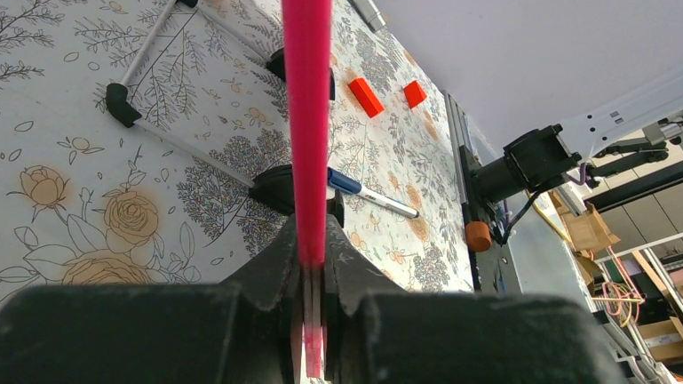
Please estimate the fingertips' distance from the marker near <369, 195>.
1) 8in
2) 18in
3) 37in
1
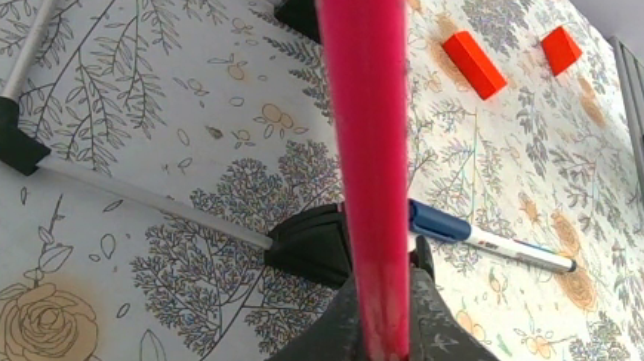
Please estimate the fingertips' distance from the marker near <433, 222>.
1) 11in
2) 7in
2
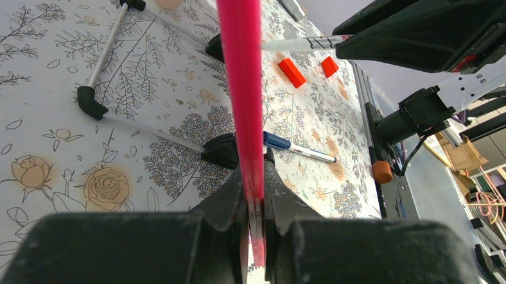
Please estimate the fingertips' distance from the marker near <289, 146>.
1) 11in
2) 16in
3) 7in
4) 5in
3
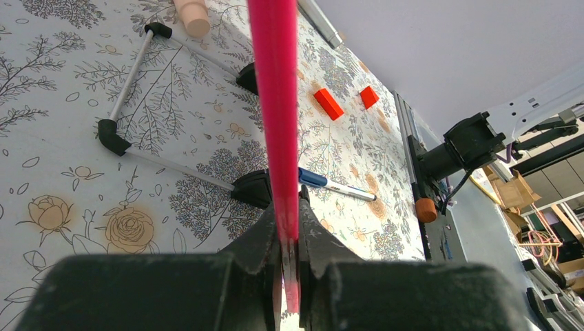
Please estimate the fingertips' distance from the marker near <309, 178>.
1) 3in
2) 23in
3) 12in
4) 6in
4
